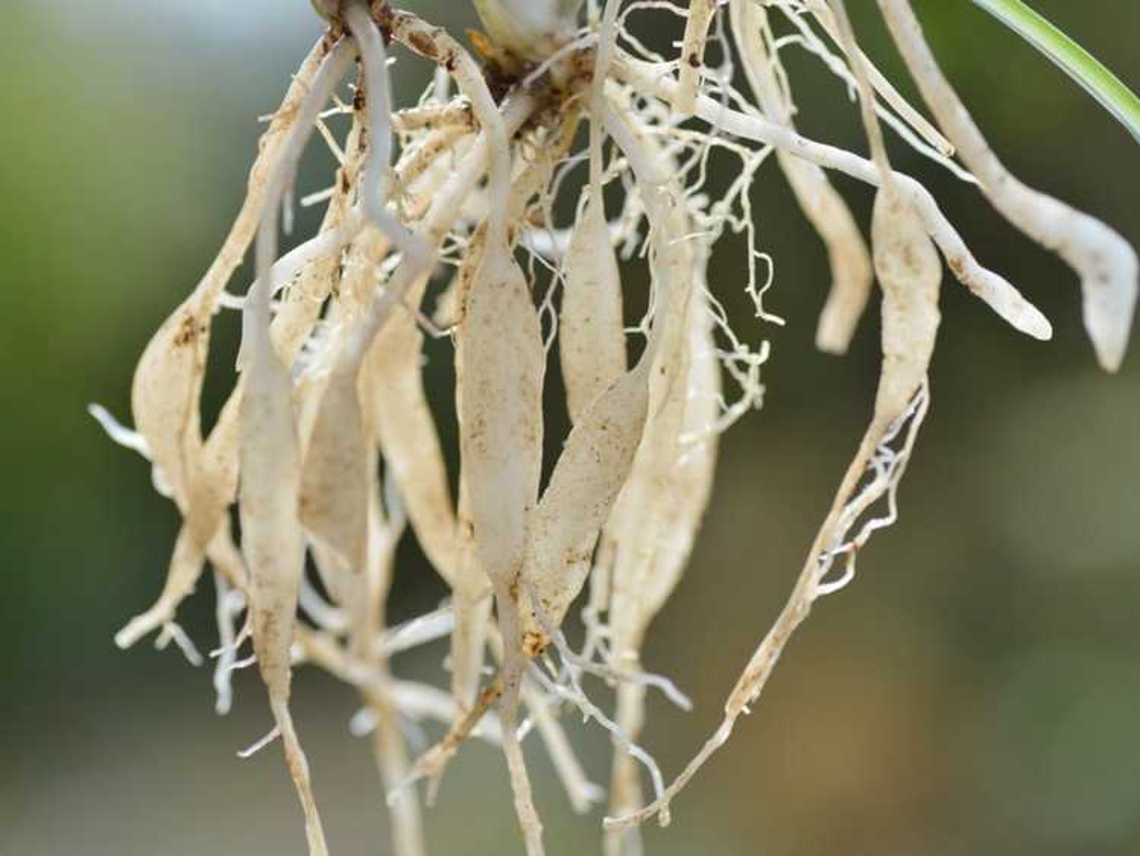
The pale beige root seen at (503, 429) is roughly 1.1 cm across.
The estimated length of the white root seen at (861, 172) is 7.3 cm.
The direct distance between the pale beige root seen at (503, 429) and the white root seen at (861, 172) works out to 6.7 cm.
